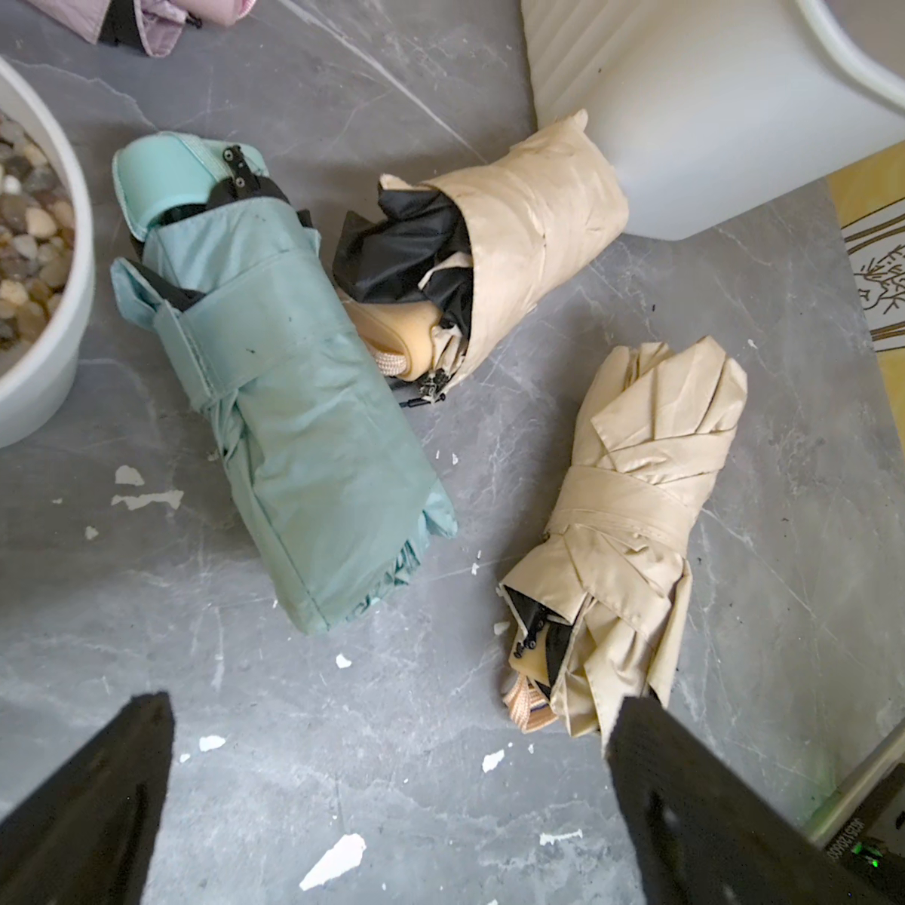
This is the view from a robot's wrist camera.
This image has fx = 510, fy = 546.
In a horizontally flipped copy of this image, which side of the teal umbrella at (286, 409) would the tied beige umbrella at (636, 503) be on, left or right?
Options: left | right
left
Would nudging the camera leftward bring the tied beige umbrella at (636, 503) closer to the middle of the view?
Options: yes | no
no
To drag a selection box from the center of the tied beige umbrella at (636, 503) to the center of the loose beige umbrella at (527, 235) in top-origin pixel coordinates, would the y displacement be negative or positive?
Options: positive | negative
negative
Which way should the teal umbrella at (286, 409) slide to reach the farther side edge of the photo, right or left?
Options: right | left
right
